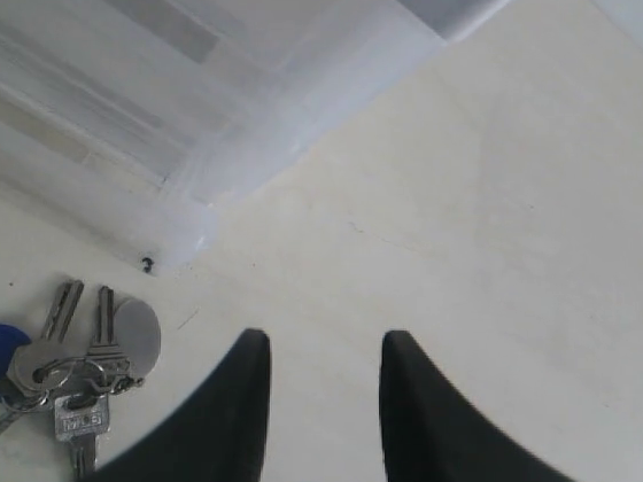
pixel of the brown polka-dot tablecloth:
not in frame
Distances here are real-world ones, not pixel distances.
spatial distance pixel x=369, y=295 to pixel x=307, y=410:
84 millimetres
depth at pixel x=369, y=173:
397 millimetres
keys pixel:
x=75, y=375
